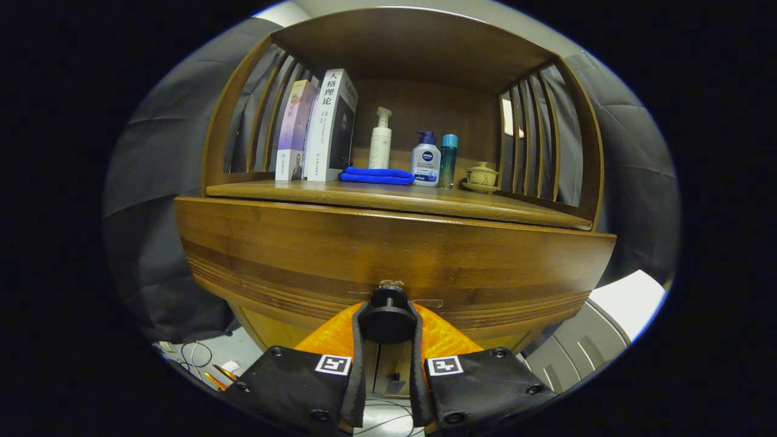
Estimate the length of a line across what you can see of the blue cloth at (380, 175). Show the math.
Physical size ≈ 13.3 cm
Opposite edges: (340, 174), (414, 177)
Size in the image = √((414 − 340)² + (177 − 174)²) = 74 px
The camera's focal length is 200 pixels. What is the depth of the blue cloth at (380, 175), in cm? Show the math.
Depth = focal length × physical size / size in the image = 200 × 13.3 / 74 = 35.9 cm
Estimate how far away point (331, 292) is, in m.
0.148
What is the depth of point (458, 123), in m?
0.450
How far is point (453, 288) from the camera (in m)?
0.145
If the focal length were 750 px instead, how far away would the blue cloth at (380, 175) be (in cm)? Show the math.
Depth = focal length × physical size / size in the image = 750 × 13.3 / 74 = 134.8 cm
